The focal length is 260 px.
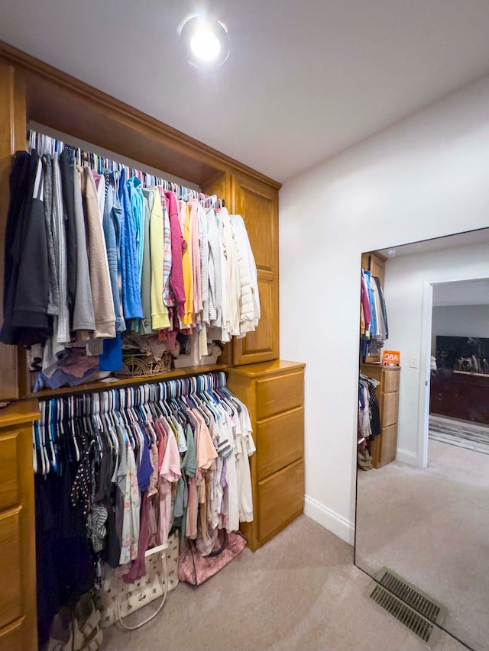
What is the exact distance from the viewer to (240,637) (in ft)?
3.93

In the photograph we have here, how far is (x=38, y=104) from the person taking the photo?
1.25m

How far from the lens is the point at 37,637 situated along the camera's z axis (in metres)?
1.00

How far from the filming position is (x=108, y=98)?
1.29 meters

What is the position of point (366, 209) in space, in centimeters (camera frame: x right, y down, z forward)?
(77, -74, 165)

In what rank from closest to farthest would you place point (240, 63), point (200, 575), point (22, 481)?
point (22, 481) → point (240, 63) → point (200, 575)

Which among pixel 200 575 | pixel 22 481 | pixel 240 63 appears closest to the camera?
pixel 22 481

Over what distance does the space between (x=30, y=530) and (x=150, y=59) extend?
1.94m

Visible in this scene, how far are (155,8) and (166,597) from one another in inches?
104

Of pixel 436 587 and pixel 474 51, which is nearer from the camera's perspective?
pixel 474 51

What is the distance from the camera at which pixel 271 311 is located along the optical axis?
214cm

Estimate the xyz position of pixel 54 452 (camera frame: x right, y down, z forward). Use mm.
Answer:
(-813, 546, 1115)

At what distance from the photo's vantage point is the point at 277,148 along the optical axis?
5.59ft

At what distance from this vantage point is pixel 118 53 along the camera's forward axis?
1.09 metres

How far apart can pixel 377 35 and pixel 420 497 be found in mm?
2197

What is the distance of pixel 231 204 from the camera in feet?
5.99

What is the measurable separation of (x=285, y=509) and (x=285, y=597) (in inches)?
19.7

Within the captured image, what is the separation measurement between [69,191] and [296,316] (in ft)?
5.20

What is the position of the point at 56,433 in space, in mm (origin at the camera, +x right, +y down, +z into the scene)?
(-848, 489, 1173)

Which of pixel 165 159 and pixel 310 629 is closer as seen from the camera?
pixel 310 629

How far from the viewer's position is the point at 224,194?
1.82 metres

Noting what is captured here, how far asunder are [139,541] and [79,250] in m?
1.41

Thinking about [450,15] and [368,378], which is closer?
[450,15]
